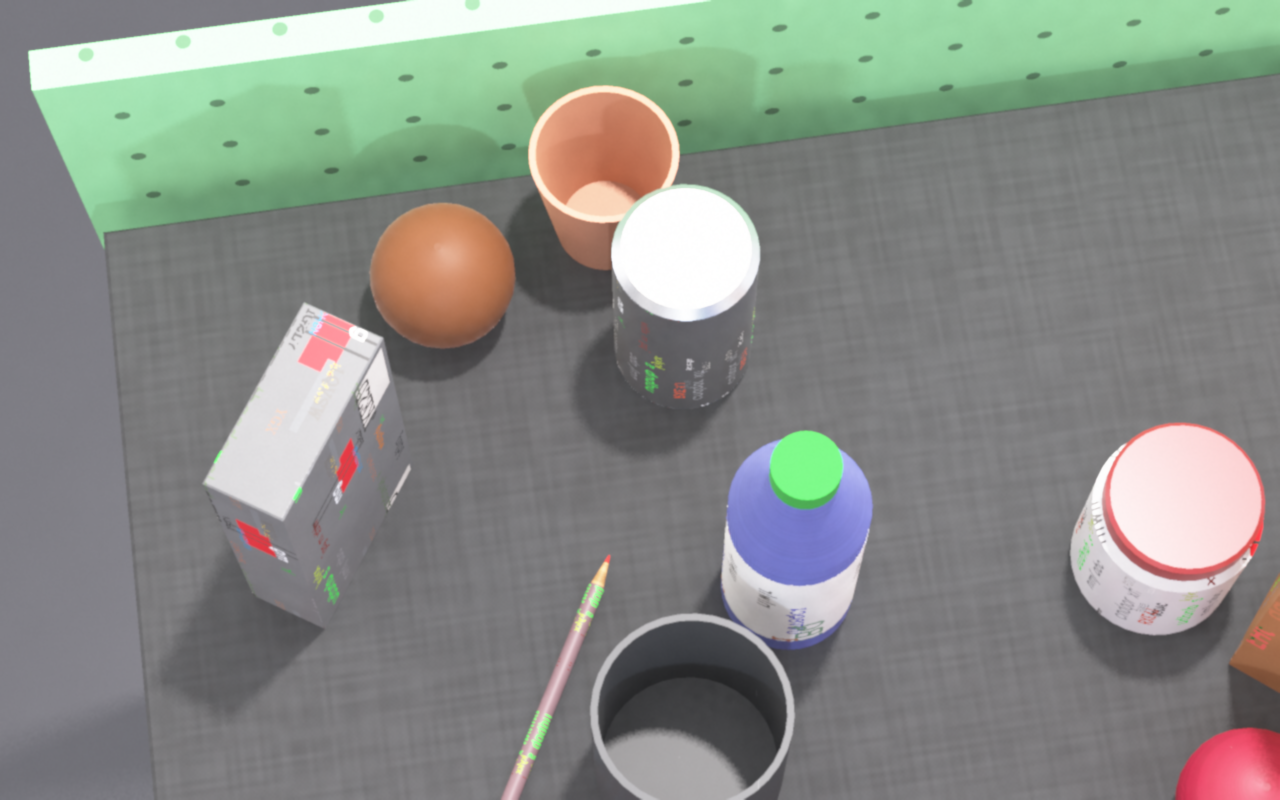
From where the picture was taken, the spot at pixel [614, 312] is about 132 cm away.
Of the two, the bottle at [794, 540] and the cup at [599, 165], the farther is the cup.
The picture puts the can at [684, 295] at a depth of 126 cm.
Along the camera's viewing axis, the jar at [1168, 528] is 125 cm out.
